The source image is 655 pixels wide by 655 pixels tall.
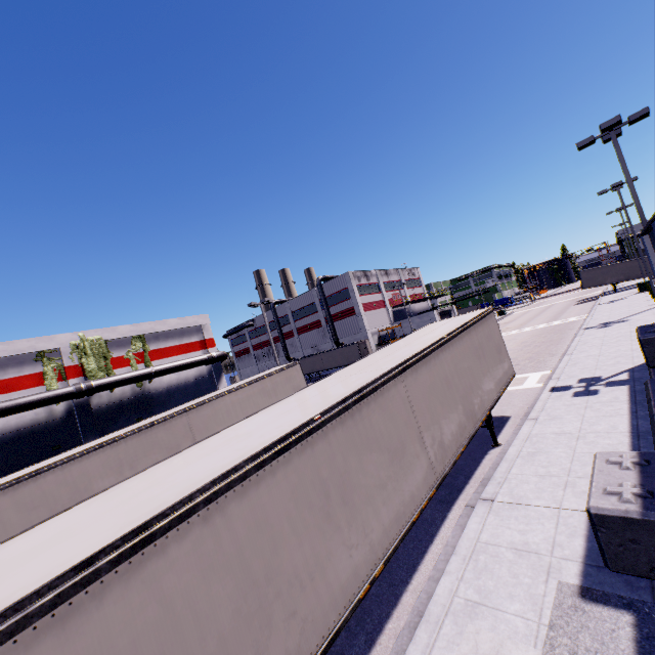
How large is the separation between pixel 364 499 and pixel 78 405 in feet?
87.1

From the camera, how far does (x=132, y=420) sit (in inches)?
1038

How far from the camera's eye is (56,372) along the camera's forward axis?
23.8 metres

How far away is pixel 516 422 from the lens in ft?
39.3

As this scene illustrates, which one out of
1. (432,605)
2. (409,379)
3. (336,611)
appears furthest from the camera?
(409,379)

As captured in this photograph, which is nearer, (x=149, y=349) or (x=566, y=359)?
(x=566, y=359)

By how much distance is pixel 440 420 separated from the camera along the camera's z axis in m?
8.02

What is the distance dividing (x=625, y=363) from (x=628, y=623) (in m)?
13.3

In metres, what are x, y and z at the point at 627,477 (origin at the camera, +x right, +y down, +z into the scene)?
(4.83, 2.41, 5.27)

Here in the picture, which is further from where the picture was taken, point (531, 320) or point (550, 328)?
point (531, 320)

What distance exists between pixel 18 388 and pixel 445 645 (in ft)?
93.8

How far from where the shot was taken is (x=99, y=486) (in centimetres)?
1259

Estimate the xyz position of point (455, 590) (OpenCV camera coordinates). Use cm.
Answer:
(218, 445, 555)

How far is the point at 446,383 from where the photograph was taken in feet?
28.6

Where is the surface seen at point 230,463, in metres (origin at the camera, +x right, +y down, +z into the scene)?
(-1.32, 1.85, 4.46)

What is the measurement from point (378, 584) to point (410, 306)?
60.5m

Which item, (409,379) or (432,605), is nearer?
(432,605)

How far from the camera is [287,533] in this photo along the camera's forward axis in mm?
4453

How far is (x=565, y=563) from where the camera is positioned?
533cm

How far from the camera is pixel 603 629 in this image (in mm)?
4230

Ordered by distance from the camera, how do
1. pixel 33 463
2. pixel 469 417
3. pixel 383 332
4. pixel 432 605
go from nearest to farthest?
pixel 432 605 → pixel 469 417 → pixel 33 463 → pixel 383 332

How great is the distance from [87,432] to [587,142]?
3453 cm

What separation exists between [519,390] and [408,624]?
12.9 metres
